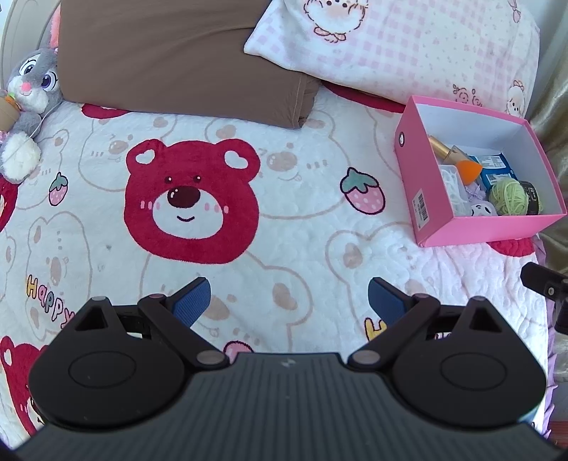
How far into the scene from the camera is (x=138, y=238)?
358mm

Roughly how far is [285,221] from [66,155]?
1.658 ft

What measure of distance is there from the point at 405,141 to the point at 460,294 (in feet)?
0.837

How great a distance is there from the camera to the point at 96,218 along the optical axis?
37.0 cm

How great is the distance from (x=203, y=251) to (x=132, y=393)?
1.060 ft

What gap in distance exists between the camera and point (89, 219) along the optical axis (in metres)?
0.368

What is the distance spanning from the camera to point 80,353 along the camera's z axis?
1.94 inches

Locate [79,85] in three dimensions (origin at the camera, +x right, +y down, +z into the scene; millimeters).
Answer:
(-488, -313, 419)

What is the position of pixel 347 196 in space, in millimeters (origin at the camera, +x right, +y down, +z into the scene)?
(91, -33, 392)

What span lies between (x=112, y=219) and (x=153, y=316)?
1.253 ft

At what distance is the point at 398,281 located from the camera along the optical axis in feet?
1.100

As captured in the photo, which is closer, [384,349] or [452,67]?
[384,349]

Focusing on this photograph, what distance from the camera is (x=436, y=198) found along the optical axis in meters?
0.296

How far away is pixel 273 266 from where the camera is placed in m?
0.348

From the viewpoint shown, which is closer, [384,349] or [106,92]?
[384,349]

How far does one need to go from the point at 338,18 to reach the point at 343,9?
19mm

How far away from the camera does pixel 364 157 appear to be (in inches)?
16.38

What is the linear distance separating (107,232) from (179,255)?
0.474 feet

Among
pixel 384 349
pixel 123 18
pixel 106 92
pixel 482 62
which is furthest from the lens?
pixel 106 92

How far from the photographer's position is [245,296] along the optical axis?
0.329 metres

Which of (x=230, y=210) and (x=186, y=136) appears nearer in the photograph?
(x=230, y=210)

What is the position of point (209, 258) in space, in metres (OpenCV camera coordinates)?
(-0.105, 0.055, 0.350)

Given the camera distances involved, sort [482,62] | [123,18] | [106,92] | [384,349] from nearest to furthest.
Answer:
[384,349] → [123,18] → [482,62] → [106,92]
